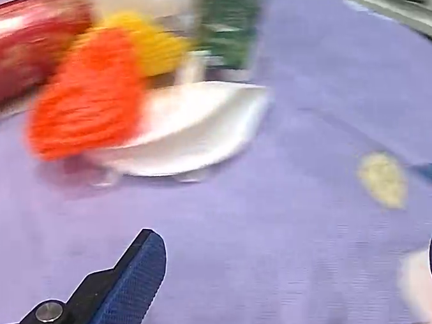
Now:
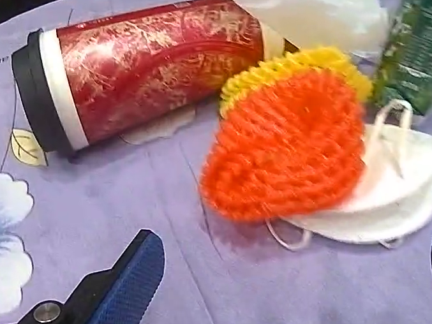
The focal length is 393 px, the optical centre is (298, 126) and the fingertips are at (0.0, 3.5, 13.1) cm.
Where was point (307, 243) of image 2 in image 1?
[118, 181]
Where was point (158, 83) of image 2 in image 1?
[10, 62]
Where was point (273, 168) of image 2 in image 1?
[67, 112]
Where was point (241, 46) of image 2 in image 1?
[80, 25]
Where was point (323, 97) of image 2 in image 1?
[109, 51]
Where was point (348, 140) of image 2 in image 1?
[124, 82]
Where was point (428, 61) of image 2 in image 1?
[225, 15]
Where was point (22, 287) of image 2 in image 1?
out of view
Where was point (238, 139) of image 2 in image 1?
[48, 95]
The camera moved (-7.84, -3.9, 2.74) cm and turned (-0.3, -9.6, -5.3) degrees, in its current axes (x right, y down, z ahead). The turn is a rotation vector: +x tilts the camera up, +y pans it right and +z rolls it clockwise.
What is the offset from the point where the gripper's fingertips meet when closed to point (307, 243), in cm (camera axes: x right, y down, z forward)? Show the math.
Match in image 1: (118, 181)
Lens distortion: too large to triangulate
Depth by eye ≈ 20.6 cm
Right of the camera ≈ 0.5 cm
Down from the camera ≈ 6.4 cm
Offset = (right, down, depth) − fingertips = (0.5, 6.4, 20.6) − (0.0, 3.5, 13.1) = (0.5, 2.9, 7.5) cm
If I closed now, would that point be between the fingertips? no
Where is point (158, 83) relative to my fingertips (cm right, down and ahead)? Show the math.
Match in image 1: (10, 62)
Lens distortion: too large to triangulate
Depth by eye ≈ 23.0 cm
Right of the camera ≈ -8.6 cm
Down from the camera ≈ -2.6 cm
Offset = (right, down, depth) − fingertips = (-8.6, -2.6, 23.0) − (0.0, 3.5, 13.1) = (-8.6, -6.1, 9.9) cm
If I closed now, would that point be between the fingertips? no
